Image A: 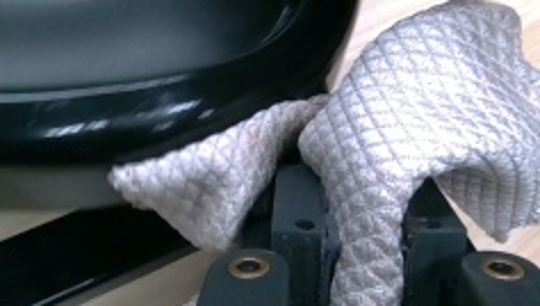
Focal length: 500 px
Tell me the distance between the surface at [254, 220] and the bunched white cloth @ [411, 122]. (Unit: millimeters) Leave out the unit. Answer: 34
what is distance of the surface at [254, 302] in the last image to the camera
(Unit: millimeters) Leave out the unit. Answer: 64
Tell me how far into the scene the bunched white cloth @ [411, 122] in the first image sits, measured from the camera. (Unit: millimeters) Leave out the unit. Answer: 83
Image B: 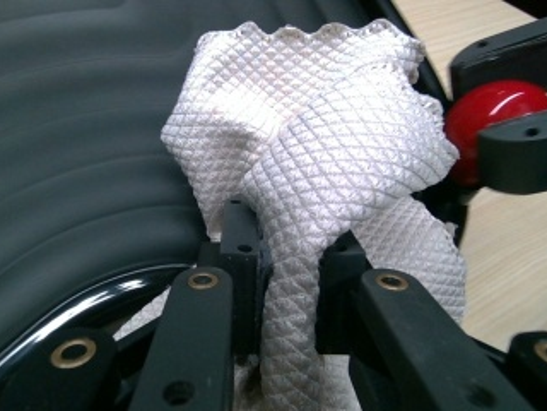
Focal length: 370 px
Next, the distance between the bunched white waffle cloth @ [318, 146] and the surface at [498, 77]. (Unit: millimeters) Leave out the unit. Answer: 84
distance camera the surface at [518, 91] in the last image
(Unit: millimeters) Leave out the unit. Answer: 115
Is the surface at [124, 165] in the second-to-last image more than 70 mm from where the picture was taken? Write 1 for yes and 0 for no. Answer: 1
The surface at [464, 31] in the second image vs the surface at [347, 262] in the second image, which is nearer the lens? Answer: surface at [347, 262] in the second image
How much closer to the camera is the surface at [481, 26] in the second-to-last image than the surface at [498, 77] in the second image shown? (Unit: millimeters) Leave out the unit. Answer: 40
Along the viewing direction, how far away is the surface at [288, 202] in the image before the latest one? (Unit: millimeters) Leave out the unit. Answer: 85
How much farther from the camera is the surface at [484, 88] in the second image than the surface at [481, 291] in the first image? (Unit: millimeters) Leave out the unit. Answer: 56
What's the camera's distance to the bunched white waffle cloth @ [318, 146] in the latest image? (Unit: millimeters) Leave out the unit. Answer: 86
